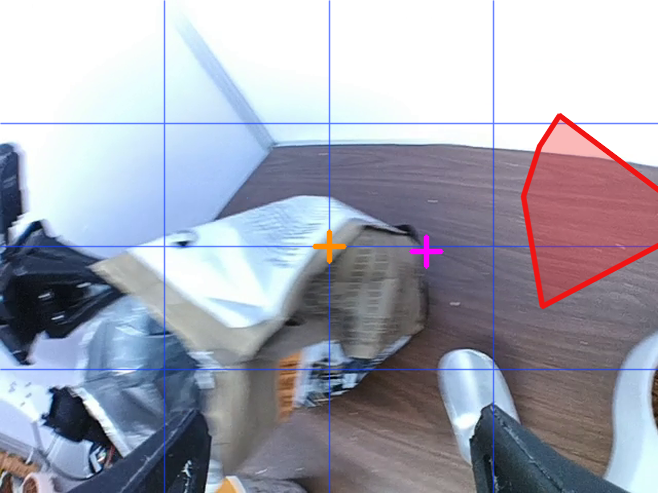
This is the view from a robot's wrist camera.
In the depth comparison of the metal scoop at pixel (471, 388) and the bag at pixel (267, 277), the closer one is the bag.
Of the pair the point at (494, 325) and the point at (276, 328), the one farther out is the point at (494, 325).
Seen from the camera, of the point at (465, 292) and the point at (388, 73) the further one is the point at (388, 73).
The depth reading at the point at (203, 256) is 21.1 cm.
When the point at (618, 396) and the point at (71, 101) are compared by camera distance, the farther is the point at (71, 101).
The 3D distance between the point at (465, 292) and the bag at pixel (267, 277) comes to 27.5 cm.
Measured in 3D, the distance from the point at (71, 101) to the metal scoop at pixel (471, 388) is 80.8 cm.
